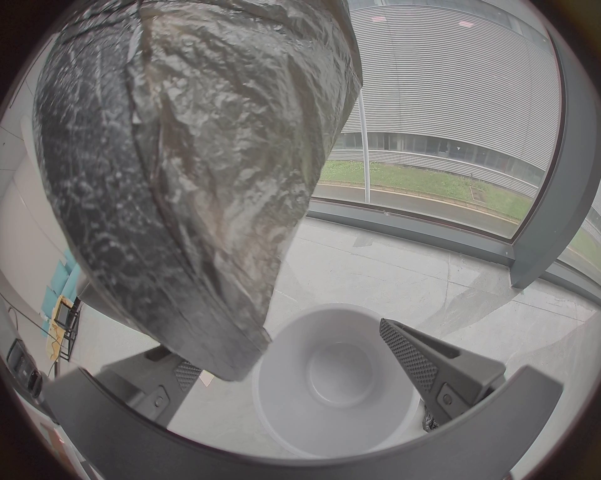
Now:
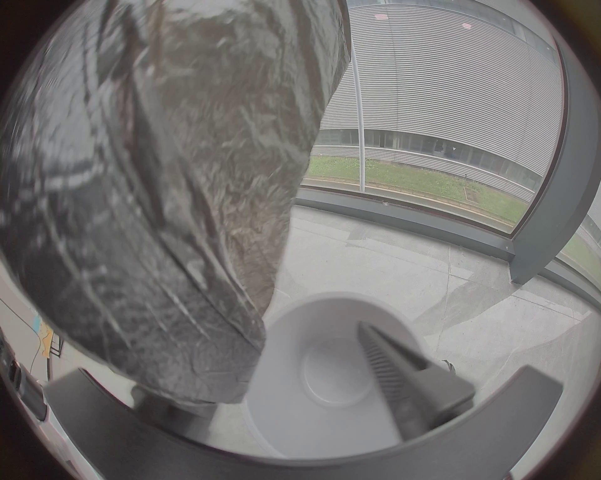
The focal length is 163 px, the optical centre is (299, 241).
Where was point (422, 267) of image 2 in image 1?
[422, 275]
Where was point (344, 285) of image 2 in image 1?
[347, 293]
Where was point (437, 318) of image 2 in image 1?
[436, 324]
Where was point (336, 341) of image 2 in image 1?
[339, 346]
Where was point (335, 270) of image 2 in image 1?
[339, 279]
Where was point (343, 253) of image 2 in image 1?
[347, 263]
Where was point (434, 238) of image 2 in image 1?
[434, 246]
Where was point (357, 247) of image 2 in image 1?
[360, 256]
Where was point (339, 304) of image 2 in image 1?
[338, 314]
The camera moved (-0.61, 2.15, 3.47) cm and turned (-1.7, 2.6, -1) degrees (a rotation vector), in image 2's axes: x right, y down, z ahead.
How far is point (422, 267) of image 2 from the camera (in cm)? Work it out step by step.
Match in image 1: (422, 275)
Lens distortion: too large to triangulate
Depth by eye ≈ 41.7 cm
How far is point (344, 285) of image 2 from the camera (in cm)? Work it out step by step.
Match in image 1: (347, 293)
Lens distortion: small
Corrected for the turn = (347, 293) rotated by (1.7, -2.6, 1) degrees = (338, 288)
Shift in x = 338 − 344 = -6 px, too small to triangulate
Depth by eye ≈ 45.1 cm
